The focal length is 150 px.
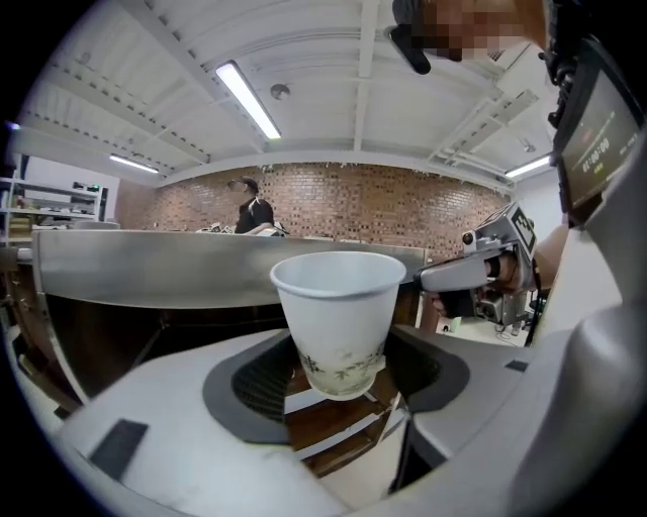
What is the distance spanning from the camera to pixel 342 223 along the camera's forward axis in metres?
2.14

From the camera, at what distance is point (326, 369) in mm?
86

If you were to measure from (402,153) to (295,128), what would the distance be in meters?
1.79

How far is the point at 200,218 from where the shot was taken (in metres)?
2.19

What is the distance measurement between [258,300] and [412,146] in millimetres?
2925

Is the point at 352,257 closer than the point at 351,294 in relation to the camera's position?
No

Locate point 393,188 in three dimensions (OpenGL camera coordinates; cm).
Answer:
(98.2, 105.4, -211.5)

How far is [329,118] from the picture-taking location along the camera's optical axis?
1.61 m

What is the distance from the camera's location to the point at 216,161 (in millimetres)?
2208

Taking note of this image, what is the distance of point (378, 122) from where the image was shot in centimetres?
159.6

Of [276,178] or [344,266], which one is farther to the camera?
[276,178]

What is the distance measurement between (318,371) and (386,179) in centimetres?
255.5

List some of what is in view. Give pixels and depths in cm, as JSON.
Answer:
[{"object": "cup", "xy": [338, 319], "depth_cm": 6.9}]

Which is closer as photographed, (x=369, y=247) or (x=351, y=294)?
(x=351, y=294)

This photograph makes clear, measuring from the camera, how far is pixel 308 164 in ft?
7.00

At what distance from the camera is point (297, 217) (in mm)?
2145

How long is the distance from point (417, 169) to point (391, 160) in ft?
1.46

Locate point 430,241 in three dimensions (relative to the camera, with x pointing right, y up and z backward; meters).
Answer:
(1.558, 0.238, -2.110)
